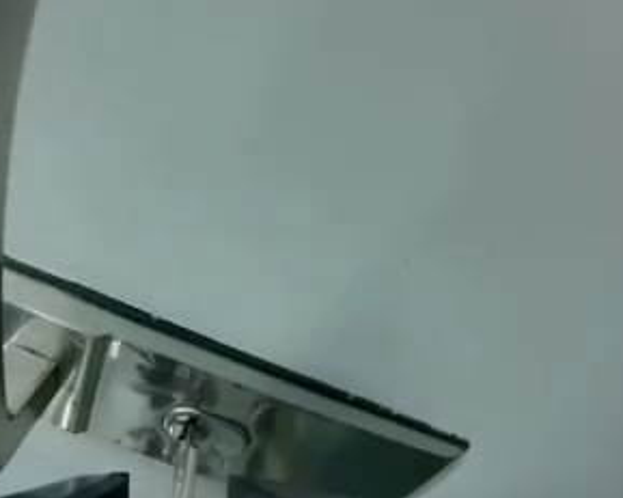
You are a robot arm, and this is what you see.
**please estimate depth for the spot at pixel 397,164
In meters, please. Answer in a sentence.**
In this image, the depth of the spot at pixel 397,164 is roughly 0.11 m.

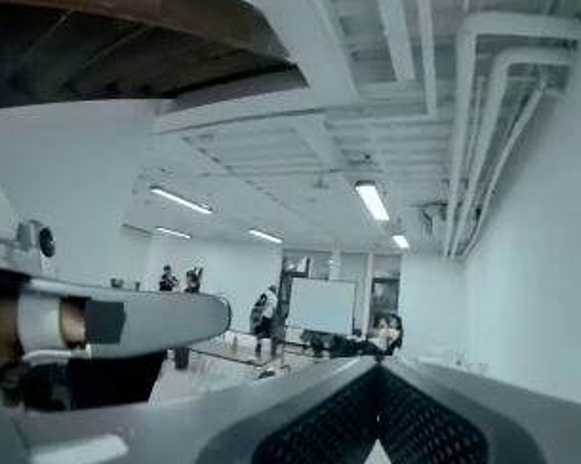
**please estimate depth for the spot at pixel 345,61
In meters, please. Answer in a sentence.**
In this image, the depth of the spot at pixel 345,61 is roughly 1.25 m.

